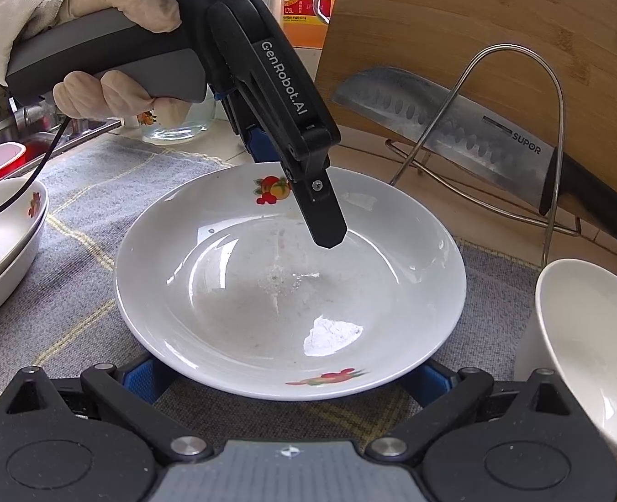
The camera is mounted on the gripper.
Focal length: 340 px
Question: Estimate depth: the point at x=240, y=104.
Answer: Estimated at 214 millimetres.

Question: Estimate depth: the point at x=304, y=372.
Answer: Estimated at 133 millimetres.

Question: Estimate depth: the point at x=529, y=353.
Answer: Estimated at 118 millimetres.

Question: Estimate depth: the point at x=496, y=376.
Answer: Estimated at 148 millimetres.

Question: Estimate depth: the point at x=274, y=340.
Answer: Estimated at 145 millimetres.

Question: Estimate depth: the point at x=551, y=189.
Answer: Estimated at 192 millimetres.

